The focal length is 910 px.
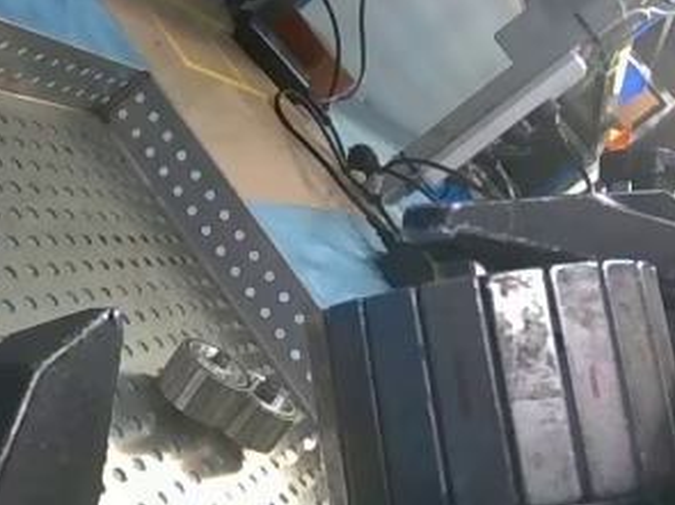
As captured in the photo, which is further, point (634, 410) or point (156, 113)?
point (156, 113)

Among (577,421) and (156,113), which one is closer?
(577,421)

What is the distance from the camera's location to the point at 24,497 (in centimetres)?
7.3

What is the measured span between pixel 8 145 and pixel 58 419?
34.3 centimetres

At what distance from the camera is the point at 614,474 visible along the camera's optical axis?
9.1cm

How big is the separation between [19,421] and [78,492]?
1.8 centimetres

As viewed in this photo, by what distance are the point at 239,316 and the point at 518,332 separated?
412 mm

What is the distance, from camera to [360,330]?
0.100 metres

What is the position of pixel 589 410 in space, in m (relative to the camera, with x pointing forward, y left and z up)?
(0.092, -0.025, -0.016)

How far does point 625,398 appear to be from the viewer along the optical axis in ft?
0.306

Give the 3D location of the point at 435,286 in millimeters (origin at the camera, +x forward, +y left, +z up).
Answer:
(95, -10, -4)

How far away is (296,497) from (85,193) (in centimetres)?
17.8

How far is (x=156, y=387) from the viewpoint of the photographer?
367 mm

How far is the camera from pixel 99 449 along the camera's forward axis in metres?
0.096

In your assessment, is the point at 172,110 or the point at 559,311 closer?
the point at 559,311

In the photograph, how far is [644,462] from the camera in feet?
0.302

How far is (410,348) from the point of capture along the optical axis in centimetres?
9.6

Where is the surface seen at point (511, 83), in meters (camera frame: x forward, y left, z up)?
(1.035, -0.195, 0.192)

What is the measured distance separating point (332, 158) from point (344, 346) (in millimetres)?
955

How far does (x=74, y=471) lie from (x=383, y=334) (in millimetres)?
35

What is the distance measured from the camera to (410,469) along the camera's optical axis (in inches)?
3.72
